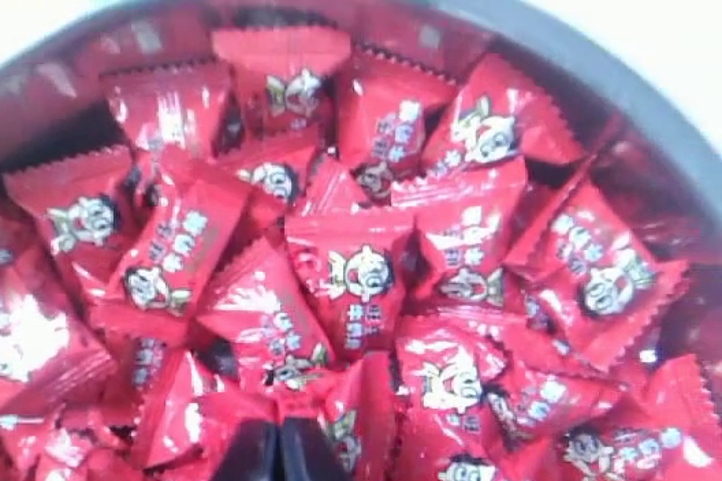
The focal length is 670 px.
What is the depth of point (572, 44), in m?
0.140
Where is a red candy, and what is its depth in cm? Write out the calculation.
Location: (286, 66)
Opposite edges: (281, 29), (285, 130)
Size in pixels = sqrt((285 - 281)^2 + (130 - 29)^2) = 101 px
Actual size: about 2.2 cm
Distance from the camera = focal length * actual size / size in pixels = 670 * 2.2 / 101 = 14.6 cm
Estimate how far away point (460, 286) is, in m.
0.155
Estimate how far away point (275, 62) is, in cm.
14.7
